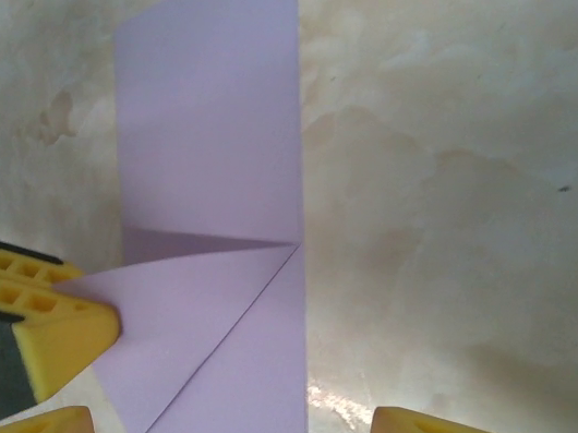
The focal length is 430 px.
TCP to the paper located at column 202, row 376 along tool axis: 7 centimeters
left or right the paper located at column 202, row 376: Left
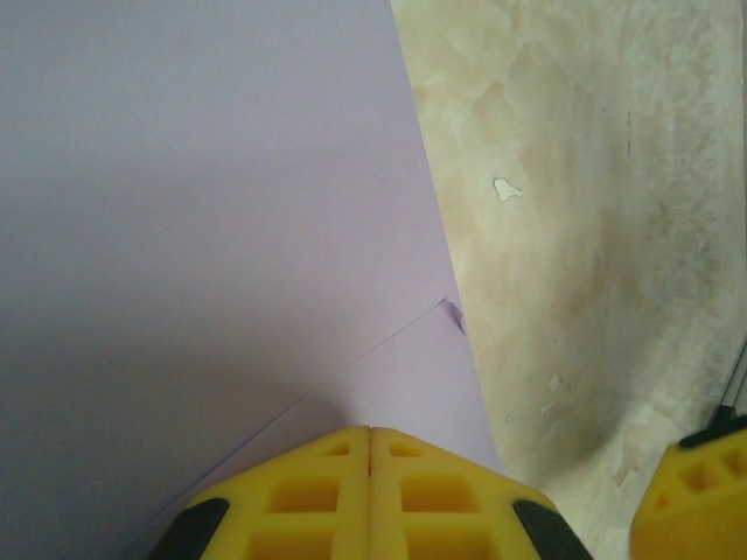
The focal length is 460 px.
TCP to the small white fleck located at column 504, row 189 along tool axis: 7 centimeters
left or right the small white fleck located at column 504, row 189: Right
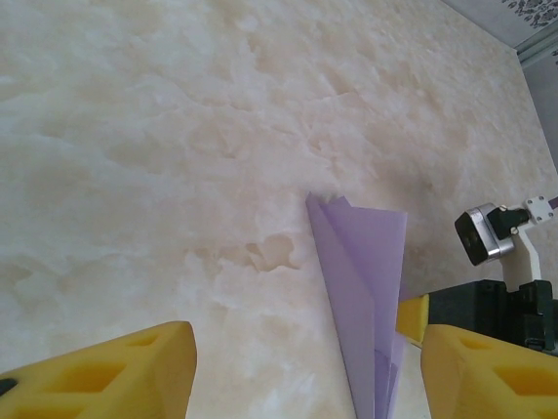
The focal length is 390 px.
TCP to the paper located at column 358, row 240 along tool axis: 17 centimeters
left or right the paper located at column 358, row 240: Right
